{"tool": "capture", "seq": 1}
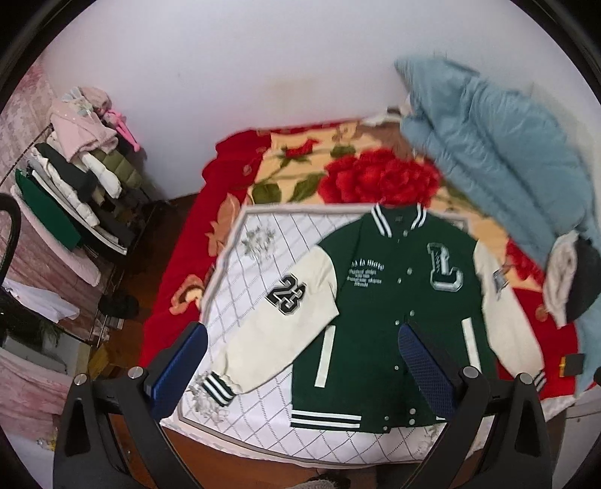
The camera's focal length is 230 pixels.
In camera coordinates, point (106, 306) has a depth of 109.3 centimeters.
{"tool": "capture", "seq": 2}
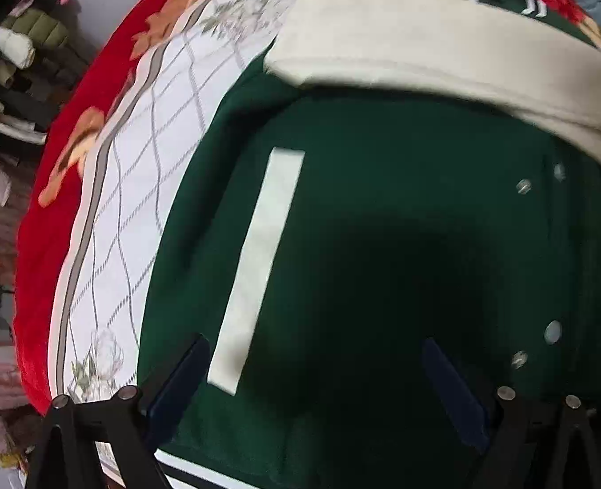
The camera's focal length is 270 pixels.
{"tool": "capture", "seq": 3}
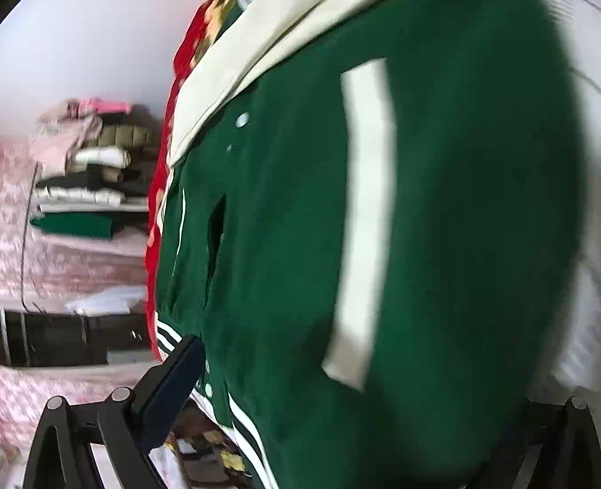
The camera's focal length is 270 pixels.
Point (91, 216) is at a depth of 112.4 centimeters.
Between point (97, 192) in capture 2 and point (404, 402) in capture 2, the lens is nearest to point (404, 402) in capture 2.
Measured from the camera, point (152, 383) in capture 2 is 7.0 centimeters away.
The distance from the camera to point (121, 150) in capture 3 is 115.2 centimeters.
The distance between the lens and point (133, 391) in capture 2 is 6.4 centimeters.
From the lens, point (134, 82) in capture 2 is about 27.8 centimeters away.
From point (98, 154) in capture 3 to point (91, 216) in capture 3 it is 32.9 centimeters.
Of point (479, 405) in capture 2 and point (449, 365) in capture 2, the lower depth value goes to point (479, 405) in capture 2.
